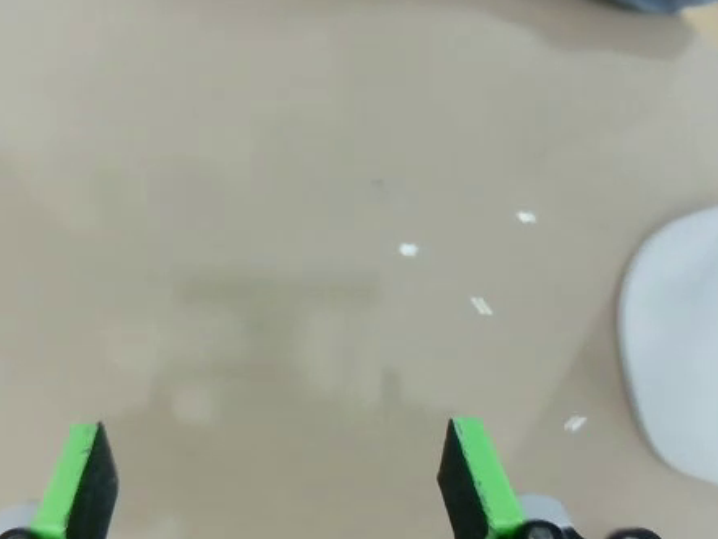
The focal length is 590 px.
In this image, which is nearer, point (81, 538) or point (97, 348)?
point (81, 538)

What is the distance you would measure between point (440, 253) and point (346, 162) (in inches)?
2.18

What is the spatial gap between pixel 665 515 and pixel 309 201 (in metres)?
0.234

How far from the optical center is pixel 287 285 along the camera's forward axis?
23.9 centimetres

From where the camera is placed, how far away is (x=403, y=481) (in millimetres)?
237

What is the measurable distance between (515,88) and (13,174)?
0.762 ft

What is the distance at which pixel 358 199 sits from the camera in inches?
9.70

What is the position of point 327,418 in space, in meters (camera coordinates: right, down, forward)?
(-0.013, 0.061, 0.235)

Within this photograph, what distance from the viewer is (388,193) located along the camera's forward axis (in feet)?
0.816

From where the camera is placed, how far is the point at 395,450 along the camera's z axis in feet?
0.780

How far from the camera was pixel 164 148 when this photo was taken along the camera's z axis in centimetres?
23.7

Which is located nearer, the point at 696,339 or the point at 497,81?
the point at 696,339

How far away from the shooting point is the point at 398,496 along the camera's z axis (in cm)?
23.6

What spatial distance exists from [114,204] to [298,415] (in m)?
0.117

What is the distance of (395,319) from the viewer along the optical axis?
24.4 cm

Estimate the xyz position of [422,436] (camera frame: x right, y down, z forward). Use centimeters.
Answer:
(2.7, 7.0, 24.0)

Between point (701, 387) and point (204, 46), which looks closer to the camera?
point (701, 387)

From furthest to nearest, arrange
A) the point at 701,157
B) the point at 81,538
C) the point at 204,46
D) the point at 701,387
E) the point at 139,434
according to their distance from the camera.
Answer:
1. the point at 701,157
2. the point at 204,46
3. the point at 139,434
4. the point at 701,387
5. the point at 81,538

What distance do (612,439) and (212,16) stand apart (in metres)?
0.269

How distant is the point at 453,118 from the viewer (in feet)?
0.843

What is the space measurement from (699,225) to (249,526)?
23.2 cm

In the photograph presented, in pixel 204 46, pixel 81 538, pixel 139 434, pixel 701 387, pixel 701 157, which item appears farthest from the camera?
pixel 701 157

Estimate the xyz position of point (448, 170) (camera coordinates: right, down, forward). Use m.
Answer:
(0.039, -0.043, 0.254)
